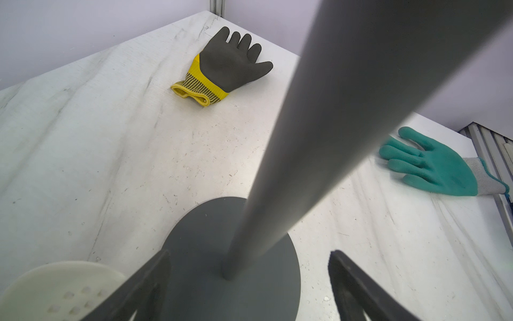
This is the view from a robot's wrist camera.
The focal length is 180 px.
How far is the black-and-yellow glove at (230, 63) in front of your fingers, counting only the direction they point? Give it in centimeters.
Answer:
29.4 cm
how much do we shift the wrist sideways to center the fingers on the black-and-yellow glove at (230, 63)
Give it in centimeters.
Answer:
3.9 cm left
